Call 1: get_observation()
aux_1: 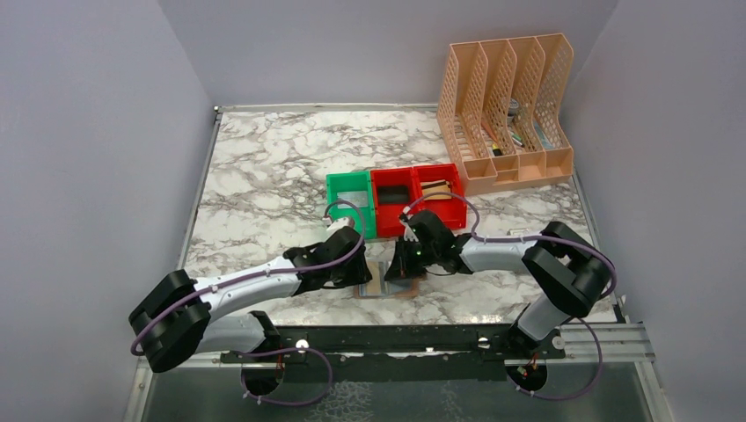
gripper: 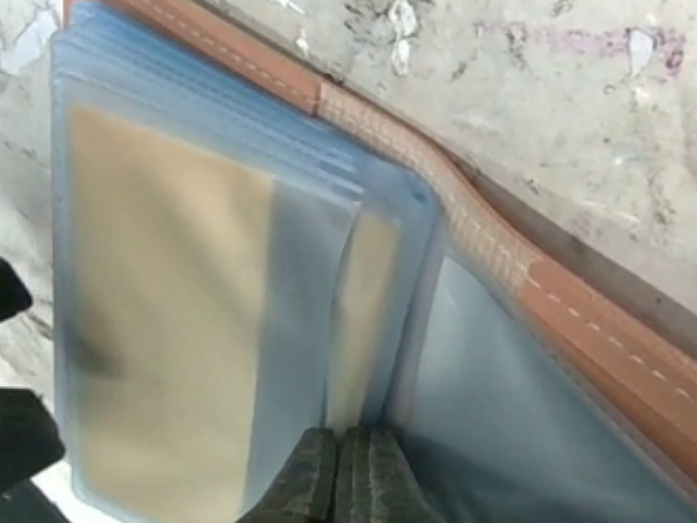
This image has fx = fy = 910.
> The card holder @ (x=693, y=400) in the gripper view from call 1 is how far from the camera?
10.3 cm.
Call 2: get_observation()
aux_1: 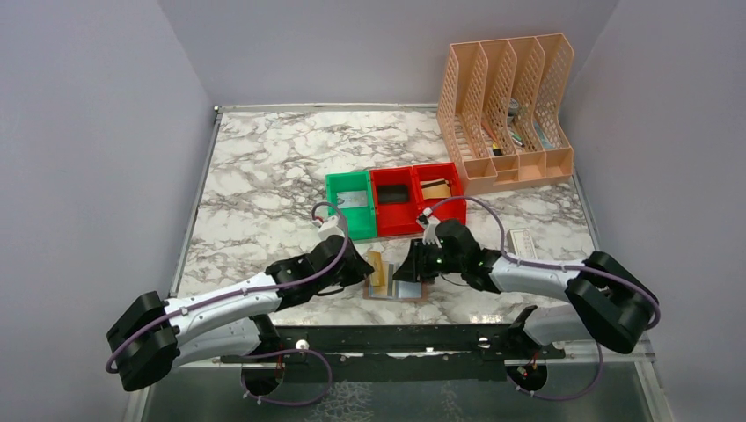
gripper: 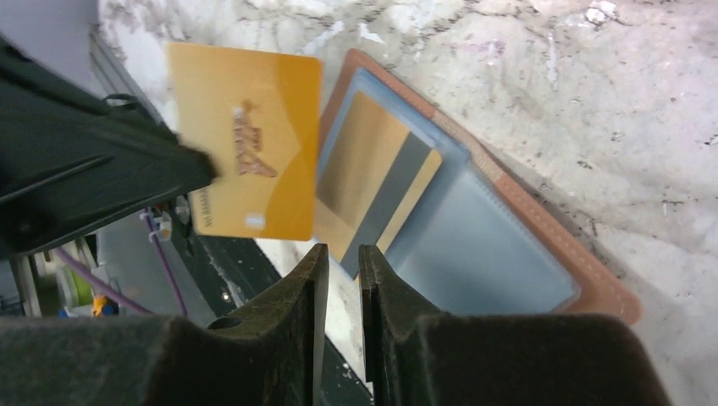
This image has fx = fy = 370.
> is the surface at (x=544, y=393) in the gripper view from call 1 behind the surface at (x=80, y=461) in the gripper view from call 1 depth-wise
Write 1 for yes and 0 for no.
0
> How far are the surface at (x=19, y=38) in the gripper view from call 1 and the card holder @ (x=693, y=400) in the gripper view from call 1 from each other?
14.6 cm.
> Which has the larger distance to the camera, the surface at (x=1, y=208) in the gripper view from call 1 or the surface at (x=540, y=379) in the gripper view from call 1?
The surface at (x=1, y=208) in the gripper view from call 1.
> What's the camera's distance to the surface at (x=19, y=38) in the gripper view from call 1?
18.5 cm.
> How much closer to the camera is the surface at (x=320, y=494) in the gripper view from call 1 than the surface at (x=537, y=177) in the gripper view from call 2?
2.5 cm.
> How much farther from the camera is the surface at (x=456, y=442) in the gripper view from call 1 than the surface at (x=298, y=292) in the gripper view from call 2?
3.5 cm.
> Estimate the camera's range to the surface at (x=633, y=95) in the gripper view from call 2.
10.9 cm.
